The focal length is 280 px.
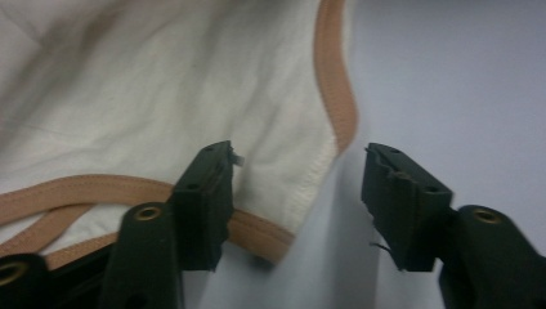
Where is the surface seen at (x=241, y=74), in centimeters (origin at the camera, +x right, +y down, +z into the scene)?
(-1.6, -4.1, 14.1)

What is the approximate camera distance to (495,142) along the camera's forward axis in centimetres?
11.1

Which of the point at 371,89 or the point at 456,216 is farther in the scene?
the point at 371,89

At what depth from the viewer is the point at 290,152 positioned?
11.9 cm

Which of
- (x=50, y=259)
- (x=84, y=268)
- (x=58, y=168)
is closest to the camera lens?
(x=84, y=268)

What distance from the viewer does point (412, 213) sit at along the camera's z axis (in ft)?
0.225

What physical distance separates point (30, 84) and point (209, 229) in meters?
0.154

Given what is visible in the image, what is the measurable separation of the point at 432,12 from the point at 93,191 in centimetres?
18.8

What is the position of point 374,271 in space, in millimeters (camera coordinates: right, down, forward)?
(35, 40, 96)

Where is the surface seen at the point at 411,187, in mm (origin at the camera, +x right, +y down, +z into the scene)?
(35, 8, 70)

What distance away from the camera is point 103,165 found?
4.91 inches

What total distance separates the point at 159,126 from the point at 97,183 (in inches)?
1.40

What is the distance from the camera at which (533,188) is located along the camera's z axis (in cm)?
10.3

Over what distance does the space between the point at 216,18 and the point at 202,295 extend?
0.472ft

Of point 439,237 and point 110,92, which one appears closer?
point 439,237

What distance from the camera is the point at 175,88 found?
14.1cm

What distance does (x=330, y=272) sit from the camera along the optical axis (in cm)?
9.7

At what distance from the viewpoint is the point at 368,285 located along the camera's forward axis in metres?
0.094

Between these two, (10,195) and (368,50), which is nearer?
(10,195)

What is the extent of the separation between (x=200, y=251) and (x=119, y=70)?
0.125 metres

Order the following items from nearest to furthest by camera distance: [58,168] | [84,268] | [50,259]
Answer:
[84,268] < [50,259] < [58,168]

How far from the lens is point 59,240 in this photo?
11.1cm

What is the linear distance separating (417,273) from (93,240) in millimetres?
121
